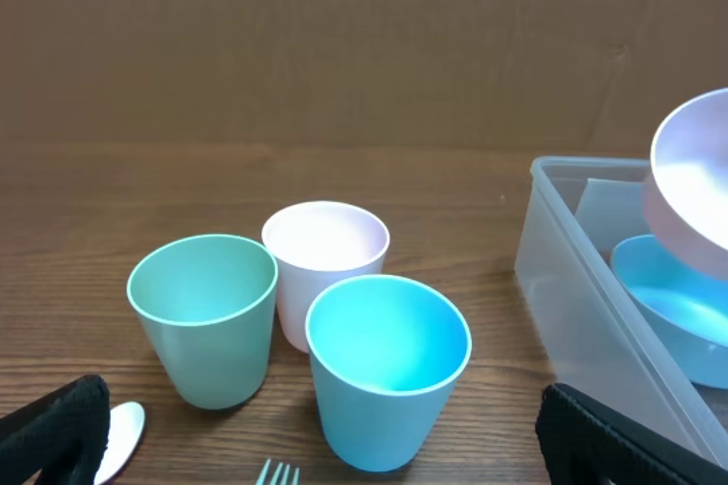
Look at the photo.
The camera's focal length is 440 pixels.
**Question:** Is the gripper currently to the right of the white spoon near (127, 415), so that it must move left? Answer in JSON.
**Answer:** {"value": true}

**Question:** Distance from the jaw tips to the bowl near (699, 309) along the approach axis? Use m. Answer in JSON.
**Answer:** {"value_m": 0.209}

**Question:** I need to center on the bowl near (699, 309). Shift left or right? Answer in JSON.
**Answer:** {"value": "right"}

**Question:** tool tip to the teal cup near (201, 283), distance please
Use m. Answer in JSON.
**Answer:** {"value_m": 0.197}

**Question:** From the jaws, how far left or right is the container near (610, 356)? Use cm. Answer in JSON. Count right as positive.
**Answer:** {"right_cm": 14.2}

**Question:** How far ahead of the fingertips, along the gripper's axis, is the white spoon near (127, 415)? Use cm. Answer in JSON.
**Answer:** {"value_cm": 11.0}

